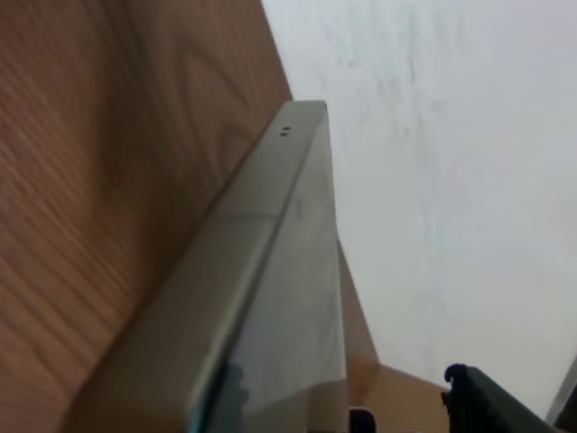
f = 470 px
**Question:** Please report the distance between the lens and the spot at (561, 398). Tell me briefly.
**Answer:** 79.8 centimeters from the camera.

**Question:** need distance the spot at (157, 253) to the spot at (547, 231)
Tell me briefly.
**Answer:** About 40.0 centimeters, straight-line.

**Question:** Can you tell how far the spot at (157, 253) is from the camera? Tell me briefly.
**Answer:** Roughly 40.7 centimeters.

